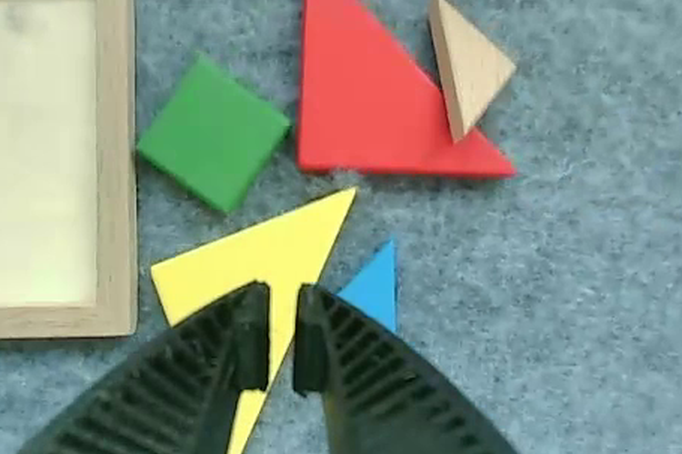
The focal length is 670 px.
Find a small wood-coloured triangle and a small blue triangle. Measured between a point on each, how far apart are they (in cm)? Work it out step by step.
Small wood-coloured triangle: pixel (468, 63), depth ≈ 20.2 cm
Small blue triangle: pixel (373, 286), depth ≈ 20.3 cm
Difference across the image ≈ 7.3 cm
Depth difference = 20.3 - 20.2 = 0.1 cm
Distance = √(difference across the image² + depth difference²) = √(7.3² + 0.1²) = 7.3 cm
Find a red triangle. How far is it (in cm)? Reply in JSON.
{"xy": [361, 101], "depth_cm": 20.6}
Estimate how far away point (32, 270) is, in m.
0.211
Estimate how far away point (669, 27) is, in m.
0.215
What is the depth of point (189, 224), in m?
0.213
